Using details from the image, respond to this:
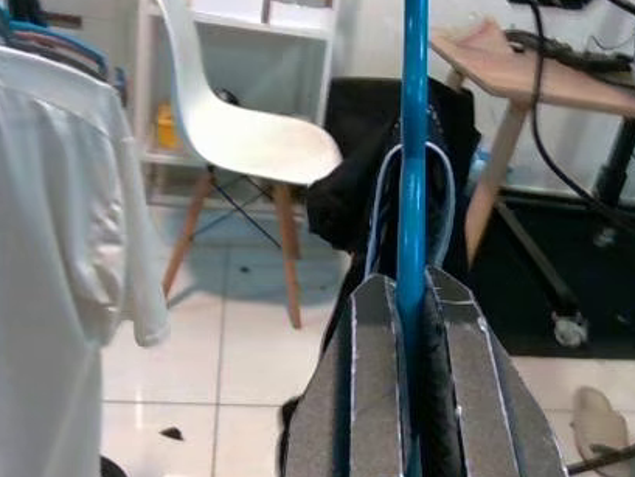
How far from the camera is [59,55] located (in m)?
0.627

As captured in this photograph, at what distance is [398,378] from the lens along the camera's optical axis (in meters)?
0.077

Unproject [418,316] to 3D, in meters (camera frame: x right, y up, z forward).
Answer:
(0.015, -0.011, 0.092)

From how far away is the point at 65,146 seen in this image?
1.820 ft

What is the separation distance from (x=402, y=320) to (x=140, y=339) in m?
0.617

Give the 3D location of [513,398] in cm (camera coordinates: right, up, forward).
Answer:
(2.3, -1.9, 7.5)

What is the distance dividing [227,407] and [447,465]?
1286 millimetres

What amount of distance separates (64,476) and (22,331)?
187 millimetres

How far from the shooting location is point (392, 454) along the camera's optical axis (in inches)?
2.67

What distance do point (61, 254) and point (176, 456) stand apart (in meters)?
0.696

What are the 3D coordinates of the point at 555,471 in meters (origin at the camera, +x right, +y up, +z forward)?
(0.025, -0.025, 0.068)

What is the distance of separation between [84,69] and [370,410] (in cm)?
65.7

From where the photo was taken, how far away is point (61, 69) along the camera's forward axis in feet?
1.760

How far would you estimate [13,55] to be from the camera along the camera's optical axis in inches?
19.87

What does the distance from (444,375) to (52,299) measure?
0.567 meters

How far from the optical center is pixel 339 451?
0.070 metres

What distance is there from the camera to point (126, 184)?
607mm

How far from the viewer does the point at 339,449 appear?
0.230 ft
